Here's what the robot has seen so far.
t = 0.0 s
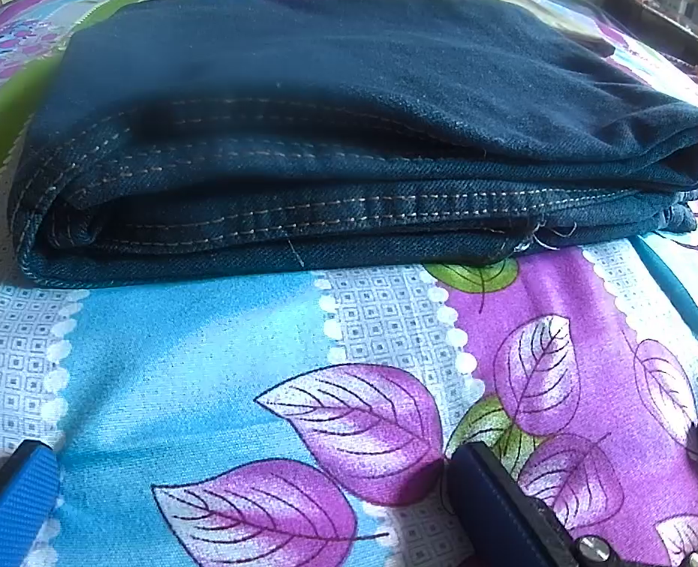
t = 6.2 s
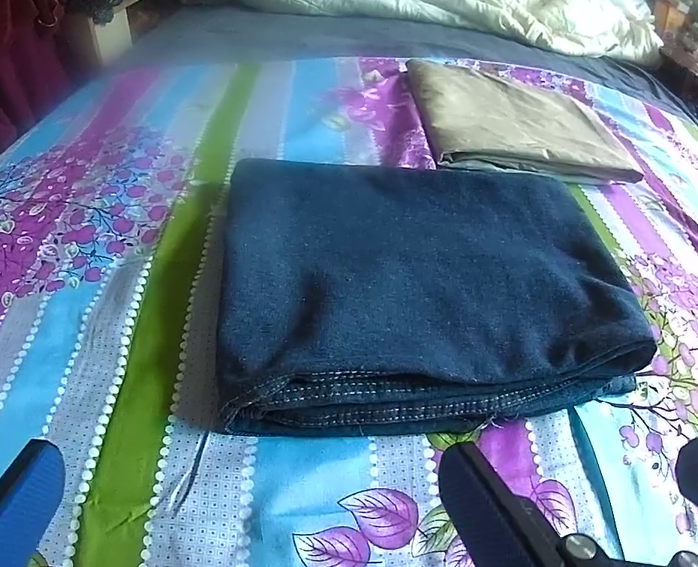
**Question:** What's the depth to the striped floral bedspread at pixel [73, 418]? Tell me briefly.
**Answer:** 0.260 m from the camera.

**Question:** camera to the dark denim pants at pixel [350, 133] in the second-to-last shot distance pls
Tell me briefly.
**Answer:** Looks like 0.134 m.

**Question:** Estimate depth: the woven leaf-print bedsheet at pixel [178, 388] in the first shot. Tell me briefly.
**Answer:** Estimated at 0.105 m.

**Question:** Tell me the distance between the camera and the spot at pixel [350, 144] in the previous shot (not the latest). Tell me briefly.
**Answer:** About 0.135 m from the camera.

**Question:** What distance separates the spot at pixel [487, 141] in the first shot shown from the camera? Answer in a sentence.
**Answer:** The spot at pixel [487, 141] in the first shot shown sits about 0.143 m away.

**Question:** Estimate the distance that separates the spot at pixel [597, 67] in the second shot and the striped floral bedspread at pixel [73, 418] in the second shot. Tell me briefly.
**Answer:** Straight line: 1.295 m.

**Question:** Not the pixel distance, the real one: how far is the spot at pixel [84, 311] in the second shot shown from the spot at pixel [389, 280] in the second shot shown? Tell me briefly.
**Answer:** Close to 0.243 m.

